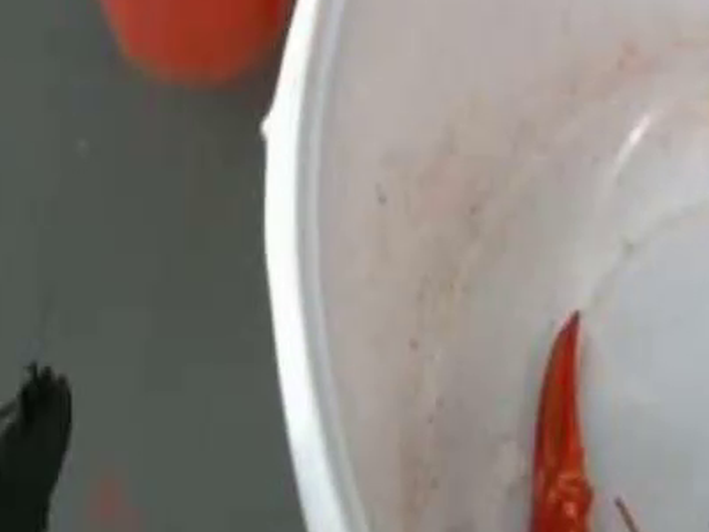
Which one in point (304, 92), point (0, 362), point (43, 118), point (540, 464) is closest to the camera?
point (304, 92)

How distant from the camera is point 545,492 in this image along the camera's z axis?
192mm

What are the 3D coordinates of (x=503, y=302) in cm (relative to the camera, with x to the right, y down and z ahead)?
(3.8, 0.7, 22.1)

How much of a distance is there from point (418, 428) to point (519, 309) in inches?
1.50

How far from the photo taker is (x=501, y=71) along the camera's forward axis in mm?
214

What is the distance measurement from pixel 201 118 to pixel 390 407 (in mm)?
95

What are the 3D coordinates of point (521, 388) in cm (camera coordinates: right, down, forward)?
(4.2, 2.3, 21.3)

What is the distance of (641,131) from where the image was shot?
243 mm

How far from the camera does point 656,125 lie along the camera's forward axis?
0.24 metres

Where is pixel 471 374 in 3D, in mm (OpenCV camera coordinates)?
(29, 21, 213)

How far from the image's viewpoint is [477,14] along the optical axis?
0.20m

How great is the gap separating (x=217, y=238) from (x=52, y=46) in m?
0.07

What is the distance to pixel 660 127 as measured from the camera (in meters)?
0.24

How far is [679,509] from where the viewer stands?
7.91 inches

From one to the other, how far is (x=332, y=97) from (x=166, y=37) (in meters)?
0.11

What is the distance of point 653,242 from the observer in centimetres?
23.1

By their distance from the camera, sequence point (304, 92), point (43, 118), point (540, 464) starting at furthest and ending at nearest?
point (43, 118)
point (540, 464)
point (304, 92)

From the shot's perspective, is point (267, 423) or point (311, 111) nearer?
point (311, 111)

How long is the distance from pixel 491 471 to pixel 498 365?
21mm

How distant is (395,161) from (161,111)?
9.5cm

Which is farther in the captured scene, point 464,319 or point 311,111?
point 464,319

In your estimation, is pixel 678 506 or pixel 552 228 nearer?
pixel 678 506

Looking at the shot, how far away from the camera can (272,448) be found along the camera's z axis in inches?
8.30
